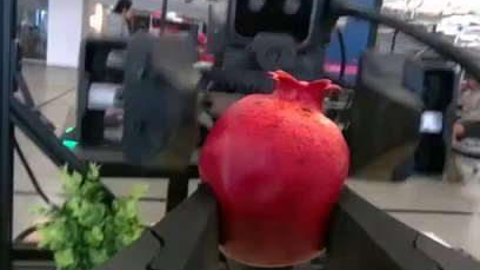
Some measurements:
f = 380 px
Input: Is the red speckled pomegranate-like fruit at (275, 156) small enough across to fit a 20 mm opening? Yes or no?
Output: No.
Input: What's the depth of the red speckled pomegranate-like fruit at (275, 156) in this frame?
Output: 85 mm.
